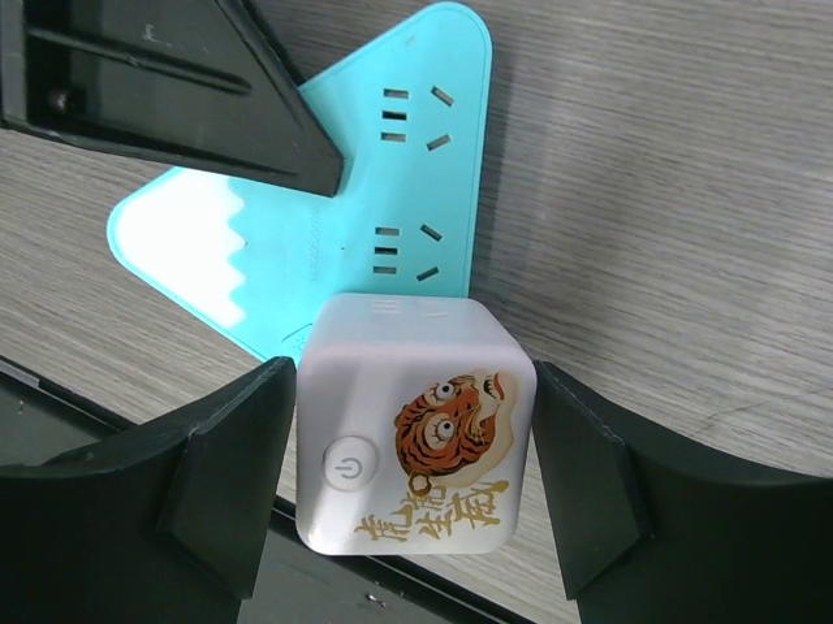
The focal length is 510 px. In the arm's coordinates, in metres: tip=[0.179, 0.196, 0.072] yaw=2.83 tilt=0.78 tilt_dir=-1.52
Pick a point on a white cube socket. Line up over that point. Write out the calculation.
White cube socket: at (418, 384)
Spot straight below the gripper: (408, 372)
Error right in the picture ≈ 0.013 m
Error up in the picture ≈ 0.006 m (as if seen from straight overhead; perspective puts the point's pixel below the landing spot)
Picture right, in the arm's axes = (cos(yaw), sin(yaw)) = (cos(2.83), sin(2.83)) = (-0.952, 0.307)
Picture up, in the arm's axes = (-sin(yaw), cos(yaw)) = (-0.307, -0.952)
Move = error right × picture right + error up × picture up = 0.013 × (-0.952, 0.307) + 0.006 × (-0.307, -0.952) = (-0.014, -0.002) m
Target = tip + move = (0.179, 0.196) + (-0.014, -0.002) = (0.165, 0.194) m
Distance to move = √((-0.014)² + (-0.002)²) = 0.014 m
Lined up to begin with (within 0.02 m)? 0.014 < 0.02, so yes
